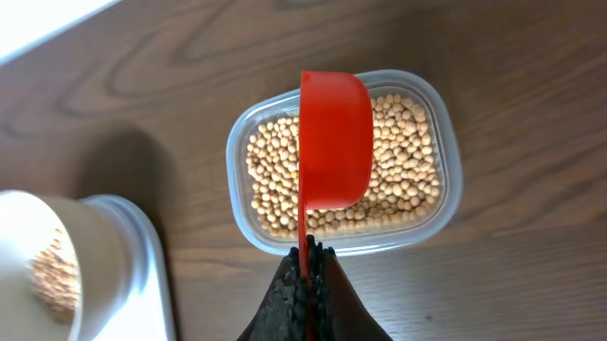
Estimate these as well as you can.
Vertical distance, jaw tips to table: 18.7 centimeters.
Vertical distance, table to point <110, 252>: 6.7 centimeters.
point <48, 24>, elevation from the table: 1.6 centimeters.
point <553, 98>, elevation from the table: 0.0 centimeters.
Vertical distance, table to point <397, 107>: 5.8 centimeters.
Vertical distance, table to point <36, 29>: 1.7 centimeters.
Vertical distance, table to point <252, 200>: 6.1 centimeters.
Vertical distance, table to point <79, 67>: 0.0 centimeters.
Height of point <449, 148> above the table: 6.9 centimeters.
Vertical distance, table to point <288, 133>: 5.2 centimeters.
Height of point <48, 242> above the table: 4.6 centimeters.
